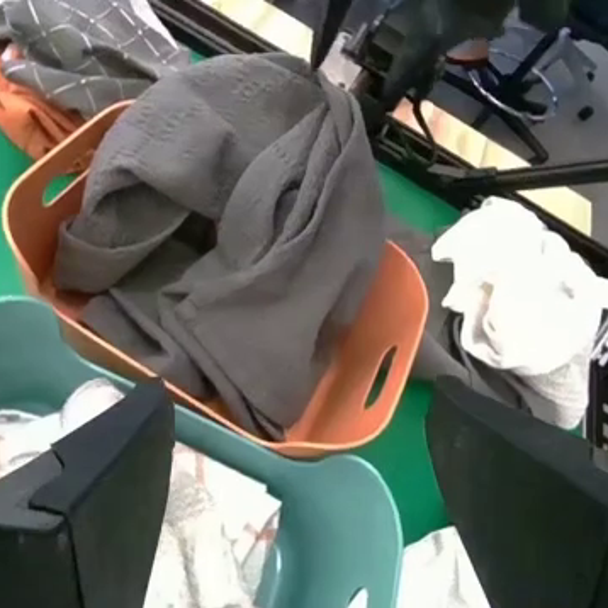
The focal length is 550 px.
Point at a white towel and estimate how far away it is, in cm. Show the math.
Position in the image: (532, 296)
Edge pixels: (435, 241), (588, 355)
Apparent span = √((588 − 435)² + (355 − 241)²) = 191 px
Actual span ≈ 17.2 cm
Depth = focal length × actual span / apparent span = 550 × 17.2 / 191 = 49.5 cm
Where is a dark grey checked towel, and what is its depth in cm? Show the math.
Position in the image: (97, 51)
Edge pixels: (22, 59), (189, 59)
Apparent span = 189 − 22 = 167 px
Actual span ≈ 15.6 cm
Depth = focal length × actual span / apparent span = 550 × 15.6 / 167 = 51.4 cm
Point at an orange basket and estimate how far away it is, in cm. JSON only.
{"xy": [347, 416], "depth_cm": 40.1}
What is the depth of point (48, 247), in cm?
39.0
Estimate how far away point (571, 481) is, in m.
0.064
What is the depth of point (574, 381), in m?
0.492
